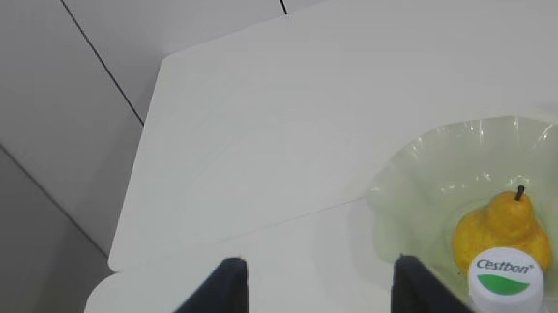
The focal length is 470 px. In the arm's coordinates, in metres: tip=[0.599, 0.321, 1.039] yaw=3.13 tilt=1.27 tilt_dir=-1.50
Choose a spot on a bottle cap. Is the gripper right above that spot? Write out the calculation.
Bottle cap: at (506, 277)
Spot straight below the gripper: below the picture
Gap right in the picture ~ 0.065 m
Gap up in the picture ~ 0.063 m
Picture right, in the arm's axes = (cos(yaw), sin(yaw)) = (cos(3.13), sin(3.13)) = (-1.000, 0.012)
Picture up, in the arm's axes = (-sin(yaw), cos(yaw)) = (-0.012, -1.000)
Move = gap right * picture right + gap up * picture up = 0.065 * (-1.000, 0.012) + 0.063 * (-0.012, -1.000) = (-0.066, -0.062) m
New position = tip + move = (0.599, 0.321) + (-0.066, -0.062) = (0.533, 0.259) m
Length of the move = sqrt((-0.066)**2 + (-0.062)**2) = 0.091 m
Lined up (within 0.02 m)? 0.091 >= 0.02, so no
